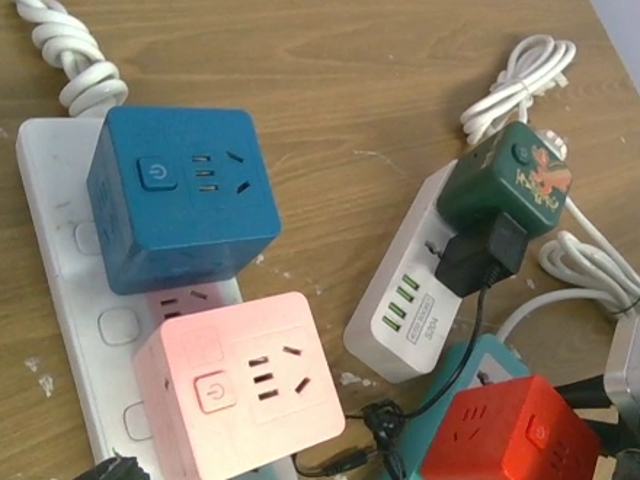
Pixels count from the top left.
What width must the gripper clear to close on the green cube at pixel [511, 173] (metres)? Format: JSON Answer: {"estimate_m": 0.070}
Estimate how far from the lens the blue cube at pixel [178, 184] is. I need it in metres. Format: JSON Answer: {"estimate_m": 0.218}
Which one is more in the foreground, the pink cube at pixel [236, 384] or the green cube at pixel [511, 173]? Format: JSON Answer: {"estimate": "pink cube"}
